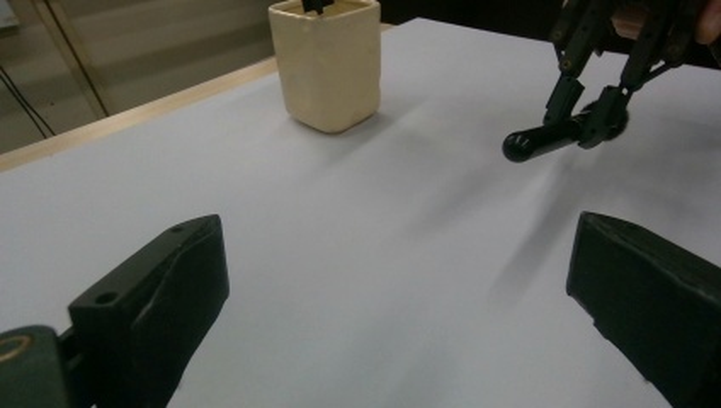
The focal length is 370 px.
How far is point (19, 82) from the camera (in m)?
1.095
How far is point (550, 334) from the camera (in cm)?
19.9
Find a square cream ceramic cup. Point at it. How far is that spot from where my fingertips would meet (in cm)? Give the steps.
Where the fingertips would meet: at (395, 225), depth: about 11.2 cm
Square cream ceramic cup: at (327, 45), depth: about 30.3 cm
Ahead = object depth - fingertip depth = 30.3 - 11.2 = 19.1 cm
Right of the fingertips: about -3.7 cm
Down from the fingertips: about -13.8 cm
Total distance = sqrt(ahead^2 + right^2 + down^2) = sqrt(19.1^2 + (-3.7)^2 + (-13.8)^2) = 23.9 cm
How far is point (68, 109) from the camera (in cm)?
121.6
